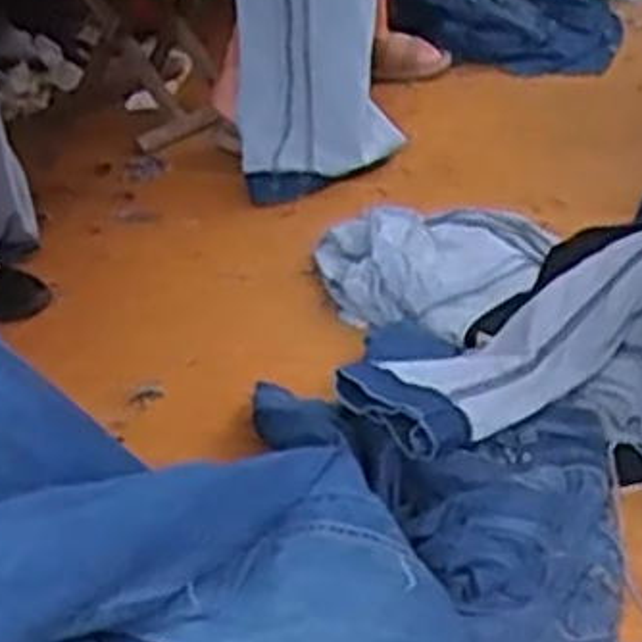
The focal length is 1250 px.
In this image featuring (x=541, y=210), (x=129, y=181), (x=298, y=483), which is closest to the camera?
(x=298, y=483)

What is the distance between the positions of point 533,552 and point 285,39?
101.3 cm

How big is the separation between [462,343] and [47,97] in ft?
3.692

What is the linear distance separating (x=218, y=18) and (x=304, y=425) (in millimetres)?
1206

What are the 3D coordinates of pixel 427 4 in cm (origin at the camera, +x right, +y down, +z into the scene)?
(18.8, -55.7, 219.7)

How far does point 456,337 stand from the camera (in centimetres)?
130.6

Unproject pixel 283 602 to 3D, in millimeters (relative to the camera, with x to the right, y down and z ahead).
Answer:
(-26, 198, 876)

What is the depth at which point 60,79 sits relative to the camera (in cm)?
218.0

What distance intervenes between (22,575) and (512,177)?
1.156 meters

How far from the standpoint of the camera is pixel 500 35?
214.0cm

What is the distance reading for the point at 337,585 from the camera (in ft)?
2.889

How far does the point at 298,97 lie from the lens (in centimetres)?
174.7

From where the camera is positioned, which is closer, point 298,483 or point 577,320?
point 298,483

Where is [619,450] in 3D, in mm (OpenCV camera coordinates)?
(275, 119, 1136)

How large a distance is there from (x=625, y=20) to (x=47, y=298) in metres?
1.179

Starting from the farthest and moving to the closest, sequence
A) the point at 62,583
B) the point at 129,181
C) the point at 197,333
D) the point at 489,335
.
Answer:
1. the point at 129,181
2. the point at 197,333
3. the point at 489,335
4. the point at 62,583

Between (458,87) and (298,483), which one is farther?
(458,87)

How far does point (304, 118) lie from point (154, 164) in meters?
0.260

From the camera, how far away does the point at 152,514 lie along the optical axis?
82.4 cm

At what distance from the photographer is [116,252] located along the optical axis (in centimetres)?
165.4

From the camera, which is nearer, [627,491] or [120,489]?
[120,489]

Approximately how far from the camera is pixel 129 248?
165.8 centimetres

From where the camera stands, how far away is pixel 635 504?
1.108 m
